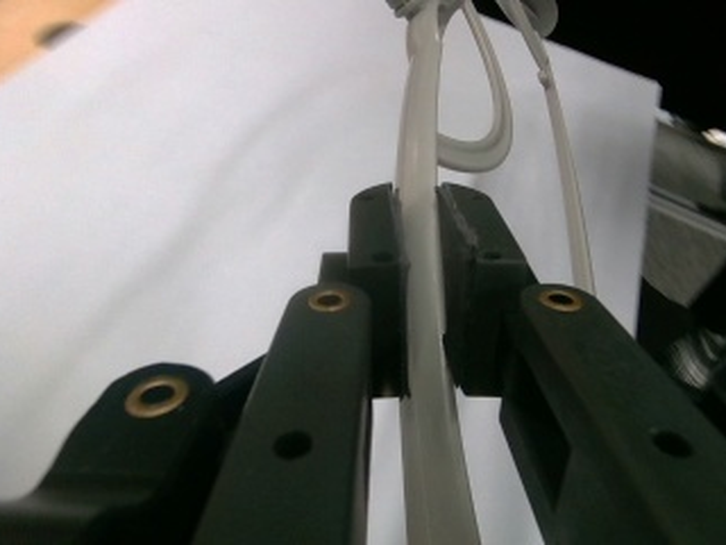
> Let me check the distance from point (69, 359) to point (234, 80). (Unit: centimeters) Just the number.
25.4
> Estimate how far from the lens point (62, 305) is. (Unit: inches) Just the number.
11.5
